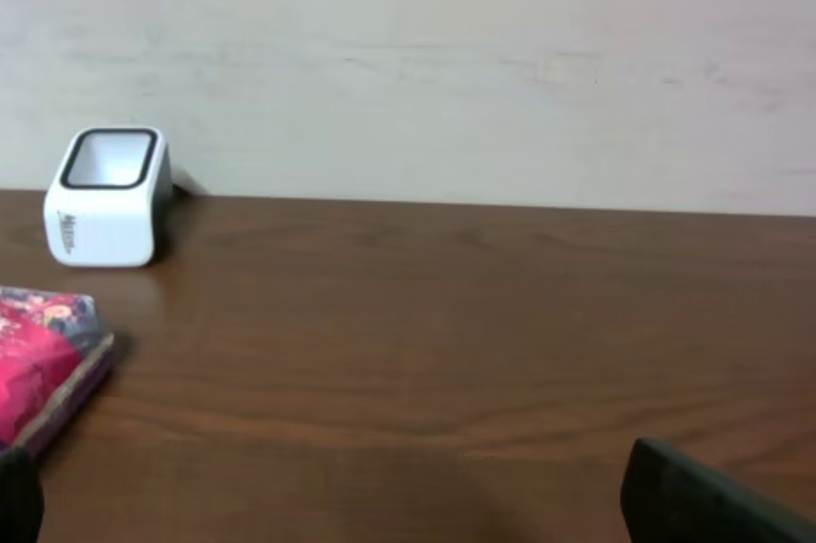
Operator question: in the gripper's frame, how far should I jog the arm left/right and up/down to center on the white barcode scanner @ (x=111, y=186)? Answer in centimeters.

17.3 centimeters to the left, then 4.7 centimeters down

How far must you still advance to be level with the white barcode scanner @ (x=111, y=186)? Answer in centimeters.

approximately 38.4 centimeters

